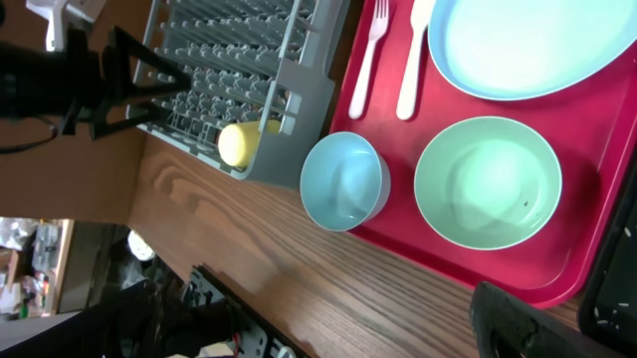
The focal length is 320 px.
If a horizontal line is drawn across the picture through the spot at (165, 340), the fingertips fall above it.
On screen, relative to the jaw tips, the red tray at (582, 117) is higher.
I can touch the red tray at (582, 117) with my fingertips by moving 0.232 m to the right, 0.003 m up and 0.206 m forward.
